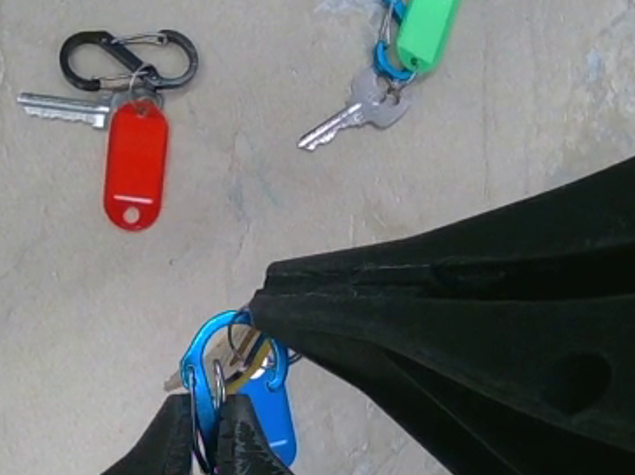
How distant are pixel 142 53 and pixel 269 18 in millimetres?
54

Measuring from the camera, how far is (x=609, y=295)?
93mm

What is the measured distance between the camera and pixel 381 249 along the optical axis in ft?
0.405

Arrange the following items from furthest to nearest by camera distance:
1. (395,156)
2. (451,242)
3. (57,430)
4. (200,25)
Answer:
1. (395,156)
2. (200,25)
3. (57,430)
4. (451,242)

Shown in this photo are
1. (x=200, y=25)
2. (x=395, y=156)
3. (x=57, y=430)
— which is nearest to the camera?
(x=57, y=430)

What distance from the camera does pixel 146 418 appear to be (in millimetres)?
258

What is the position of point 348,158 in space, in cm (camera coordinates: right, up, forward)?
(1.2, 3.3, 29.5)

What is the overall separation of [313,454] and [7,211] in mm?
157

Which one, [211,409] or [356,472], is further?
[356,472]

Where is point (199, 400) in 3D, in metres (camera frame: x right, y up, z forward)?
(-0.024, -0.032, 0.132)

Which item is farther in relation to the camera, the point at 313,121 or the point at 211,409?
the point at 313,121

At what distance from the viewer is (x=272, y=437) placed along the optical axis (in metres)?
0.269

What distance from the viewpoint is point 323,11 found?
0.960 ft

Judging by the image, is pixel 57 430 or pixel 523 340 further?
pixel 57 430

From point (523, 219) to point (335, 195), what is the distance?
189 millimetres

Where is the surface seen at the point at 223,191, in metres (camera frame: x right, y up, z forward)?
(-0.038, 0.018, 0.273)

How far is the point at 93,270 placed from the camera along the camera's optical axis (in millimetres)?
252

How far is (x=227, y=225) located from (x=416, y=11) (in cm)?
12.0

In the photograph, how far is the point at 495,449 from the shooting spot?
0.371ft

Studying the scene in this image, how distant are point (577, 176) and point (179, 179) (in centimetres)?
19.2

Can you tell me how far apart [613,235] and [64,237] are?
206mm

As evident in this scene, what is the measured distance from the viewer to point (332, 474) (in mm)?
287

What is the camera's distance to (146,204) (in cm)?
25.9
